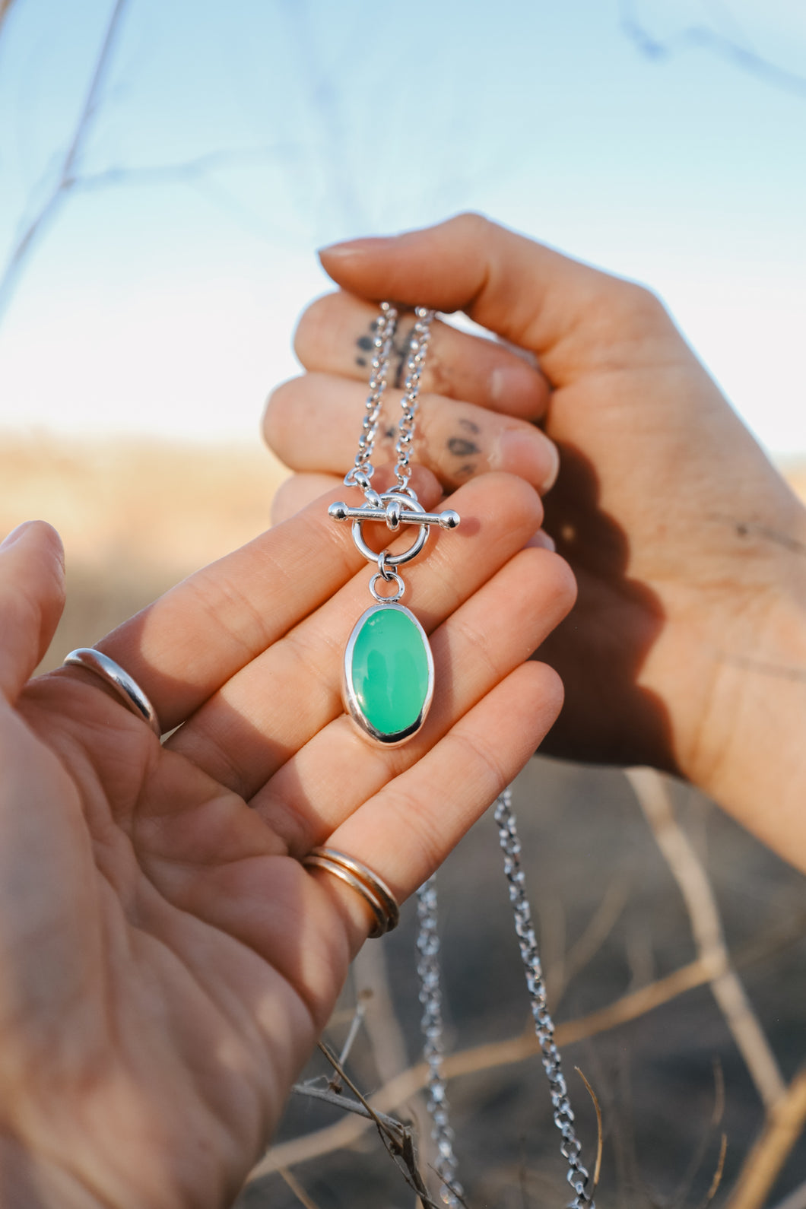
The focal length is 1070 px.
- Find the distance between the toggle clasp and the camera.
[A] 19.9 centimetres [B] 12.0 centimetres [C] 7.2 centimetres
- [A] 19.9 centimetres
- which one is more distant the green oval stone or pixel (51,980)
[A] the green oval stone [B] pixel (51,980)
- [A] the green oval stone
- closest to cam between pixel (327,918) and pixel (740,493)?
[A] pixel (327,918) [B] pixel (740,493)
- [A] pixel (327,918)
- Measure how far the silver bezel setting at (353,696) and the green oval stone at (391,670) are from each other.
- 0.8 centimetres
- Is pixel (425,449) set back farther from the camera than the silver bezel setting?
[A] No [B] Yes
- [B] Yes
- Q: distance between pixel (740,493) and the toggle clasp at (393,520)?
[A] 4.6 centimetres [B] 9.4 centimetres
- [B] 9.4 centimetres
